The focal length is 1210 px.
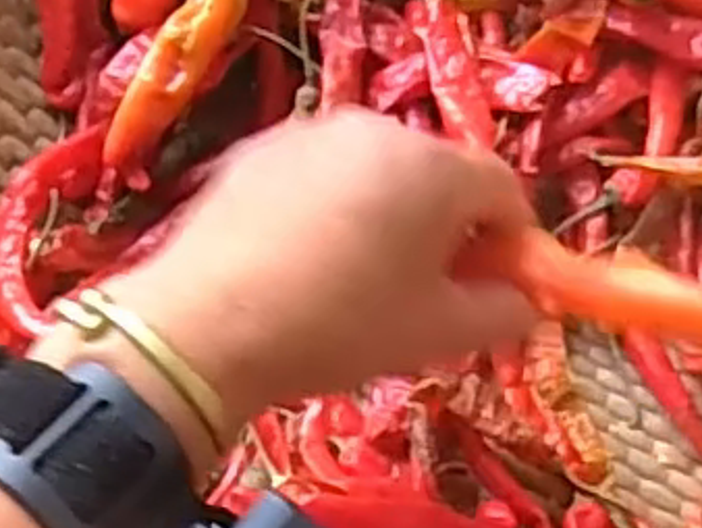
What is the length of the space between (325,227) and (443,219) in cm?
3.7

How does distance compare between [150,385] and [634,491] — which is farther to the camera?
[634,491]

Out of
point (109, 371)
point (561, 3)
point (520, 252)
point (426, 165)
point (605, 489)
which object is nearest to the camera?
point (109, 371)

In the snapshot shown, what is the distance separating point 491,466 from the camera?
1.352 feet

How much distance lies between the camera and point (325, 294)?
304 mm

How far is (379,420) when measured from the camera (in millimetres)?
427

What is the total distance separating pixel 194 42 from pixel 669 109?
183 mm

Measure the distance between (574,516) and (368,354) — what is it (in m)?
0.133

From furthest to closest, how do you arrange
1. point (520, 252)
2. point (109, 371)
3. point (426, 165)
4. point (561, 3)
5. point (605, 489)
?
point (561, 3), point (605, 489), point (520, 252), point (426, 165), point (109, 371)

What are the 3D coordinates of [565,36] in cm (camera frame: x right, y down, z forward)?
(8.3, -8.8, 46.9)

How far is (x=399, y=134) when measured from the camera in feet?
1.068

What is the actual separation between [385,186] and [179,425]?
0.268 ft

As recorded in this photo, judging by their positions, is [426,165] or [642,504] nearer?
[426,165]

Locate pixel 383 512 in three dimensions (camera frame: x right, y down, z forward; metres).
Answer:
(0.010, 0.077, 0.379)

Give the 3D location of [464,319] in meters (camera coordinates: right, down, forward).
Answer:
(0.031, 0.015, 0.337)

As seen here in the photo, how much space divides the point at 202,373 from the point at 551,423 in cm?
18.3

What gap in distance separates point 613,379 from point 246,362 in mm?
200

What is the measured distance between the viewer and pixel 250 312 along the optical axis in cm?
29.3

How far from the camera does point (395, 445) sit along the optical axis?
41.9cm

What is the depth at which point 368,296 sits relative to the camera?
0.310 metres

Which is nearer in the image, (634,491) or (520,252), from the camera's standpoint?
(520,252)

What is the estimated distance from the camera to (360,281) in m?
0.309

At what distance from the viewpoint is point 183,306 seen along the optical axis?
29.2cm
